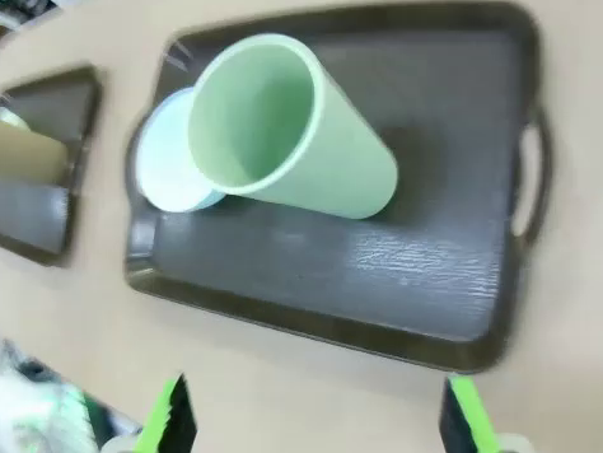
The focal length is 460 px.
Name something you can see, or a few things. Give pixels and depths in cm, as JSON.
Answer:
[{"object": "tall pale green cup", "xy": [307, 148], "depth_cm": 21.7}]

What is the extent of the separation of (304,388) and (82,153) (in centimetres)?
43.1

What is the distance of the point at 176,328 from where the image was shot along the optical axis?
1.513 feet

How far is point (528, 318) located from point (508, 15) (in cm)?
23.5

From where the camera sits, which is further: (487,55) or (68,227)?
(68,227)

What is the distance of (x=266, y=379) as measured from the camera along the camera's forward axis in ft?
1.314

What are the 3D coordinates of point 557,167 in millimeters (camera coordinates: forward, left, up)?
(303, -188, 46)

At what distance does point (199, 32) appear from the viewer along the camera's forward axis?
456 millimetres

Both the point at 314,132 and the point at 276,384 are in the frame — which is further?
the point at 276,384

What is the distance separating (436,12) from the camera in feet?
1.129

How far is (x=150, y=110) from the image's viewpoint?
0.485 m

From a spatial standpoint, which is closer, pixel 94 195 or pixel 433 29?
pixel 433 29

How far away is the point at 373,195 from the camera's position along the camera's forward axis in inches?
12.93

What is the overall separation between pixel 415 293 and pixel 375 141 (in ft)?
0.395

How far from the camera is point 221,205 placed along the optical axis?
444mm

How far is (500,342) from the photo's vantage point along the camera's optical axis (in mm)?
289

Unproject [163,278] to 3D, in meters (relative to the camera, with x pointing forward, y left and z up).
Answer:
(0.470, 0.146, -0.053)

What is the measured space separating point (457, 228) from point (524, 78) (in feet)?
0.425
